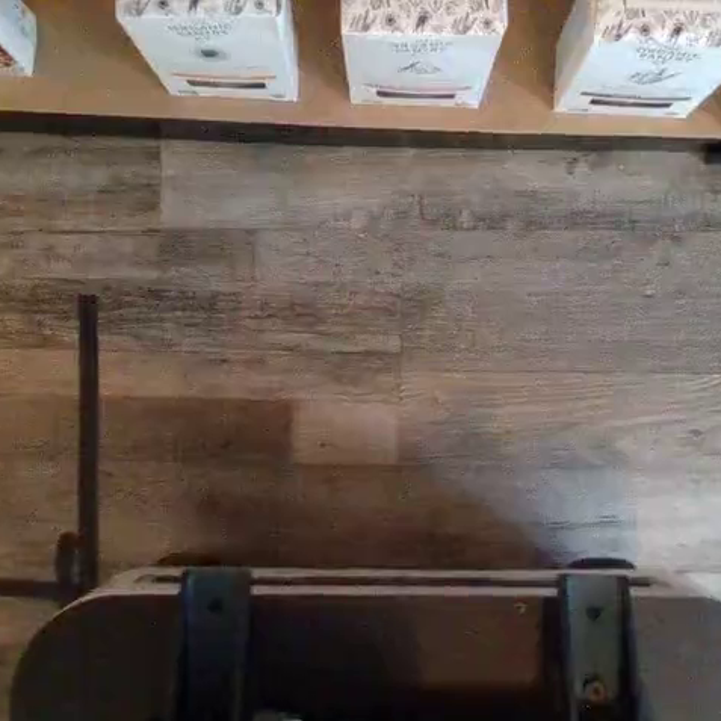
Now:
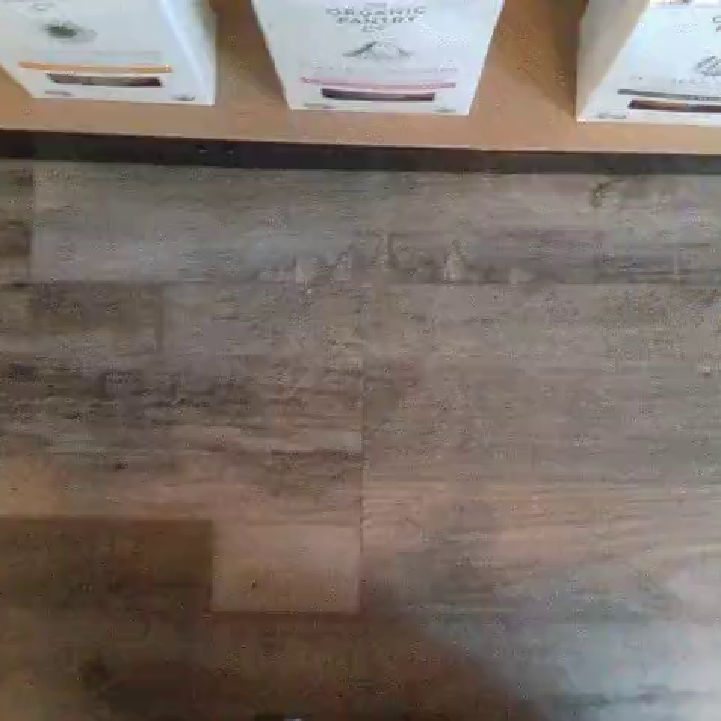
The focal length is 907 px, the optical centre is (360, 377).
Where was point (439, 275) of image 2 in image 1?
[455, 224]
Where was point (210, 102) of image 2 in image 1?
[295, 98]
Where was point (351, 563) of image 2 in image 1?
[391, 429]
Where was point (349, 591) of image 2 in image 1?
[390, 449]
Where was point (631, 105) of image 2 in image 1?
[590, 102]
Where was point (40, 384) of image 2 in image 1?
[167, 302]
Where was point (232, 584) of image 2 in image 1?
[306, 443]
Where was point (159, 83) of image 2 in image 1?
[264, 86]
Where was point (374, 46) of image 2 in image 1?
[417, 64]
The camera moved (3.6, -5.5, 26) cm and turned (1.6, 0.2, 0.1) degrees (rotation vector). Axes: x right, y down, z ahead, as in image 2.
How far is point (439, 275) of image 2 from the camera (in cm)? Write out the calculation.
Match in image 1: (455, 224)
Lens distortion: small
Corrected for the turn = (455, 224) rotated by (-1.6, -0.2, -0.1) degrees = (451, 250)
Disparity in y = 250 − 275 = -25 px
Pixels from centre = 250 − 377 = -127 px
Depth = (focal length × move down − pixels from centre × move ahead) ÷ disparity = (907 × (-5.5) − (-127) × 26) ÷ (-25) = (-4988.5 − (-3302)) ÷ (-25) = -1686.5 ÷ (-25) = 67.5 cm
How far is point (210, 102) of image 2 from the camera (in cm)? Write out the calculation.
Match in image 1: (295, 98)
Lens distortion: small
Corrected for the turn = (295, 98) rotated by (-1.6, -0.2, -0.1) degrees = (292, 126)
Disparity in x = 292 − 210 = 82 px
Pixels from centre = 292 − 360 = -68 px
Depth = (focal length × move right − pixels from centre × move ahead) ÷ disparity = (907 × 3.6 − (-68) × 26) ÷ 82 = (3265.2 − (-1768)) ÷ 82 = 5033.2 ÷ 82 = 61.4 cm
